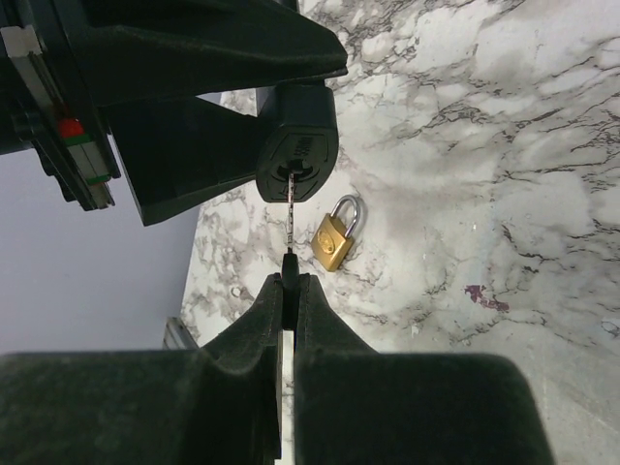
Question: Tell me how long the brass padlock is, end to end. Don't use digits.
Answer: fifty-seven millimetres

